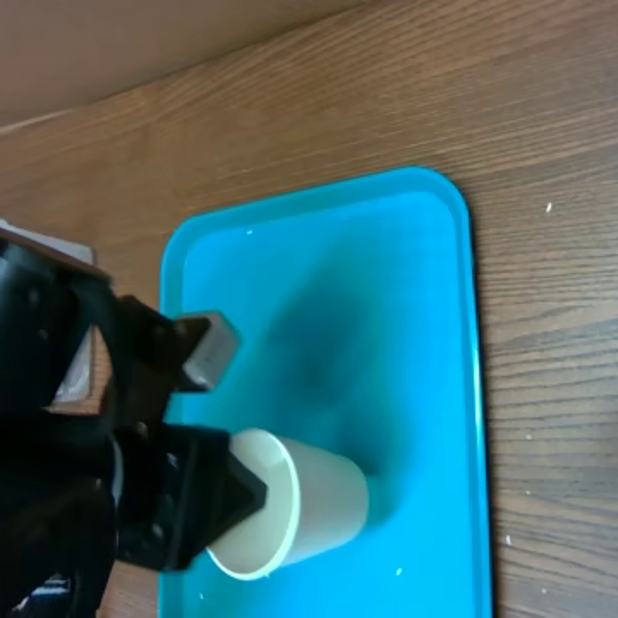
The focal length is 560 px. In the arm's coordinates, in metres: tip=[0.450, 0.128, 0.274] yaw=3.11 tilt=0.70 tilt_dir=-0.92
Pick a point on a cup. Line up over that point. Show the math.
Cup: pixel (308, 521)
Going straight down, the gripper lands at: (593, 403)
Gap right in the picture ~ -0.133 m
Gap up in the picture ~ -0.061 m
Picture right, in the arm's axes = (cos(yaw), sin(yaw)) = (cos(3.11), sin(3.11)) = (-1.000, 0.032)
Picture up, in the arm's axes = (-sin(yaw), cos(yaw)) = (-0.032, -1.000)
Move = gap right * picture right + gap up * picture up = -0.133 * (-1.000, 0.032) + (-0.061) * (-0.032, -1.000) = (0.135, 0.057) m
Goal = tip + move = (0.450, 0.128) + (0.135, 0.057) = (0.585, 0.185) m
Distance to move = sqrt(0.135**2 + 0.057**2) = 0.147 m
Lined up before moving (within 0.02 m)? 0.147 >= 0.02, so no
